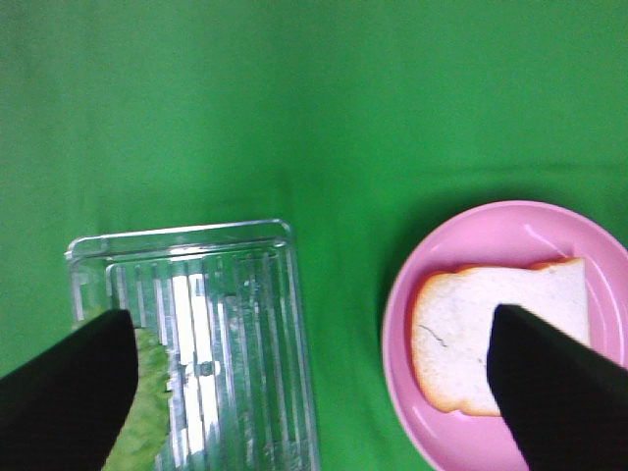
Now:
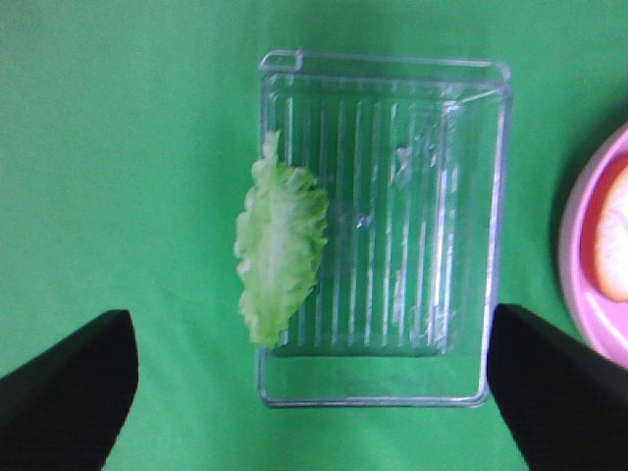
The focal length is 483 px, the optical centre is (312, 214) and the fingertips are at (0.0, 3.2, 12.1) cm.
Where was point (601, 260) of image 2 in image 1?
[422, 374]
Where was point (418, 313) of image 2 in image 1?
[271, 452]
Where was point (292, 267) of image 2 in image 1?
[136, 427]
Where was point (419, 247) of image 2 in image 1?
[261, 385]
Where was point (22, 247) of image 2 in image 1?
out of view
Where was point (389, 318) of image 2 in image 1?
[243, 462]
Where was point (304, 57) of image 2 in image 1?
[108, 239]
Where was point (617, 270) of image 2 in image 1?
[438, 382]
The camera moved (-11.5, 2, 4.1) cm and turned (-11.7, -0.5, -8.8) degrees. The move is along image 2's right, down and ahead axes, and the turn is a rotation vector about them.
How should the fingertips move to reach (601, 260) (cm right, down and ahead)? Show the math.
In image 1: (422, 374)
Lens distortion: small
Without the rotation = (422, 374) rotated by (11.7, 0.5, 8.8) degrees = (404, 285)
Shift in x = 404 - 601 = -197 px
Pixels from centre = 404 - 312 = 92 px
Depth = (focal length · move right - pixels from centre · move ahead) / shift = (483 · (-11.5) - 92 · 4.1) / (-197) = (-5554.5 - 377.2) / (-197) = -5931.7 / (-197) = 30.1 cm
Right of the camera ≈ 17.8 cm
Down from the camera ≈ 2.9 cm
Offset = (right, down, depth) - fingertips = (17.8, 2.9, 30.1) - (0.0, 3.2, 12.1) = (17.8, -0.3, 18.0) cm
Between the fingers? no
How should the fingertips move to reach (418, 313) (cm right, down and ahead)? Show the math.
In image 1: (271, 452)
Lens distortion: small
Without the rotation = (271, 452) rotated by (11.7, 0.5, 8.8) degrees = (252, 332)
Shift in x = 252 - 418 = -166 px
Pixels from centre = 252 - 312 = -60 px
Depth = (focal length · move right - pixels from centre · move ahead) / shift = (483 · (-11.5) - (-60) · 4.1) / (-166) = (-5554.5 - (-246)) / (-166) = -5308.5 / (-166) = 32.0 cm
Right of the camera = (x - centre x) · depth / focal length = (418 - 312) · 32.0 / 483 = 7.0 cm
Down from the camera = (y - centre y) · depth / focal length = (313 - 214) · 32.0 / 483 = 6.6 cm
Offset = (right, down, depth) - fingertips = (7.0, 6.6, 32.0) - (0.0, 3.2, 12.1) = (7.0, 3.4, 19.9) cm
Between the fingers? no
